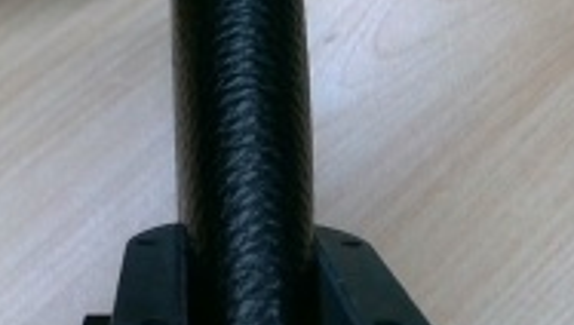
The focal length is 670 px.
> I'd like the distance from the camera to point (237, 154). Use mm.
about 103 millimetres
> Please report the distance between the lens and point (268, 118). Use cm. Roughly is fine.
about 11 centimetres
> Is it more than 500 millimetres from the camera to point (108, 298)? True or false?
false
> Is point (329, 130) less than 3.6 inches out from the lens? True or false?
false
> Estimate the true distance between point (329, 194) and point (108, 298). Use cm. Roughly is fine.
about 7 centimetres
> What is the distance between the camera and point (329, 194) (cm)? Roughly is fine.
about 20 centimetres
